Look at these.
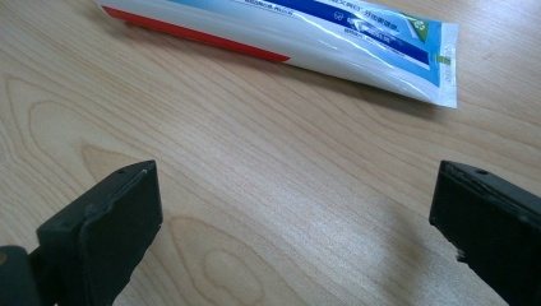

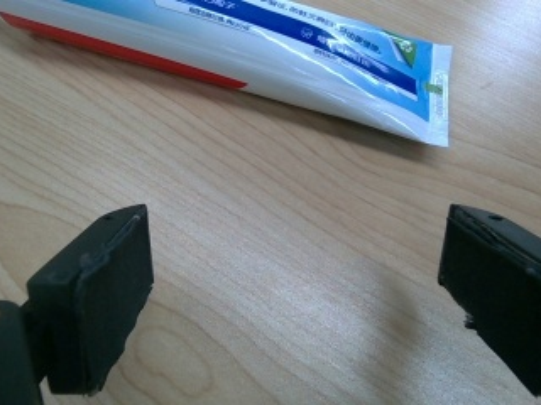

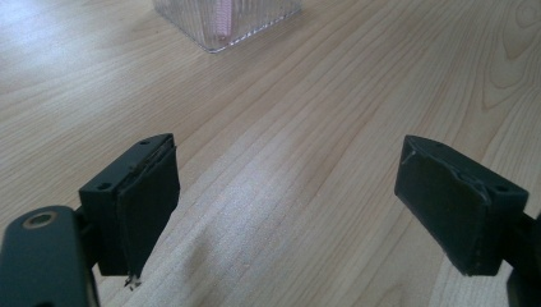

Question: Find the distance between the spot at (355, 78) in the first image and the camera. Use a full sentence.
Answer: Along the camera's viewing axis, the spot at (355, 78) in the first image is 13.1 centimetres out.

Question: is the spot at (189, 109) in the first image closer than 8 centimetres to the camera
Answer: No

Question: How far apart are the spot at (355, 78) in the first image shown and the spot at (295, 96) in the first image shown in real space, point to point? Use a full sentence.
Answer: As the crow flies, the spot at (355, 78) in the first image shown to the spot at (295, 96) in the first image shown is 3.0 centimetres.

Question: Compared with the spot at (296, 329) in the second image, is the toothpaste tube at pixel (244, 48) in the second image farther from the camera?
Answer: Yes

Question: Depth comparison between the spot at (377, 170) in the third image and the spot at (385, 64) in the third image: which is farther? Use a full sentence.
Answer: Between the spot at (377, 170) in the third image and the spot at (385, 64) in the third image, the one lying at greater depth is the spot at (385, 64) in the third image.

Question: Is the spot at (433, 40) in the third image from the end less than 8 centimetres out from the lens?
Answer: No

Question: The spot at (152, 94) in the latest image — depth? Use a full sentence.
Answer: The distance from the camera to the spot at (152, 94) in the latest image is 17.5 centimetres.

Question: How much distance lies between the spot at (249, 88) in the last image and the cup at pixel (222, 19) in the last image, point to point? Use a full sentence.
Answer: A straight line from the spot at (249, 88) in the last image to the cup at pixel (222, 19) in the last image would be 5.6 centimetres long.

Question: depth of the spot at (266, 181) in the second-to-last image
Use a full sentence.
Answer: Measured from the camera, the spot at (266, 181) in the second-to-last image is 13.4 centimetres away.

